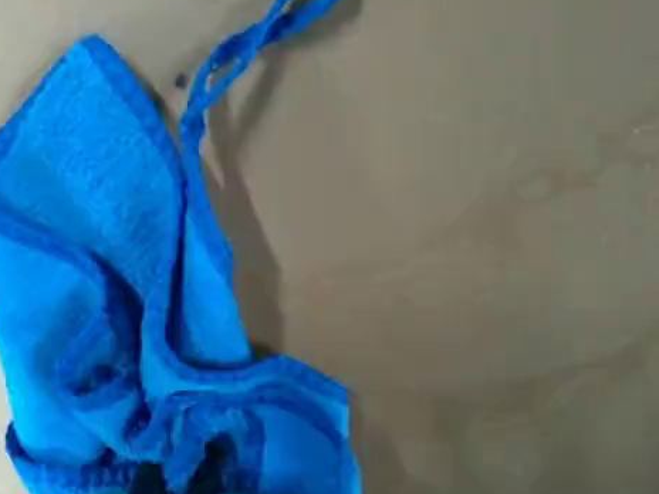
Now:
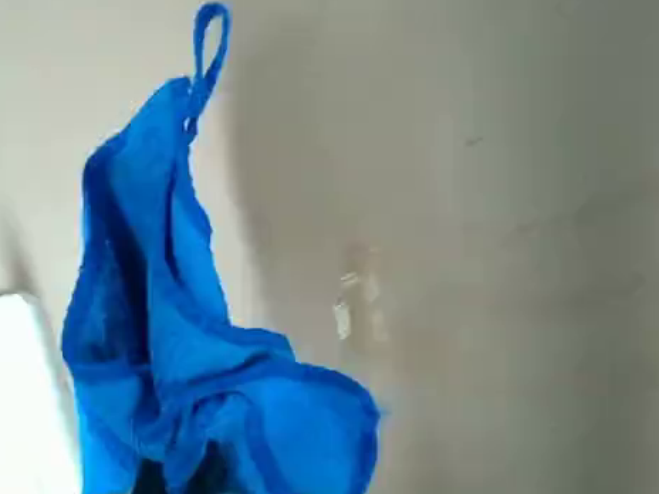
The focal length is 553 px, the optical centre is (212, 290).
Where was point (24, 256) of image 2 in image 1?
out of view
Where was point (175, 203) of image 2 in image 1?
moved
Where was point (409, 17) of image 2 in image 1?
out of view
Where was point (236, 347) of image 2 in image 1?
moved
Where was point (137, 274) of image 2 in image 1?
moved
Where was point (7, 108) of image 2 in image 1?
out of view
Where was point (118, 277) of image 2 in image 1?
moved
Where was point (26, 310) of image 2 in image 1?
out of view
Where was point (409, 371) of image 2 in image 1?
out of view
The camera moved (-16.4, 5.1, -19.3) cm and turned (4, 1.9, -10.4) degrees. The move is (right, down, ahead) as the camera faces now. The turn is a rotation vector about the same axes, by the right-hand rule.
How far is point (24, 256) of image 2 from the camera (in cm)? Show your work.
Match in image 1: out of view, so can't triangulate
Depth ≈ 36.2 cm
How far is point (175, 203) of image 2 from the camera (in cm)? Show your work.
Match in image 1: it moved, so can't triangulate
Depth ≈ 13.7 cm
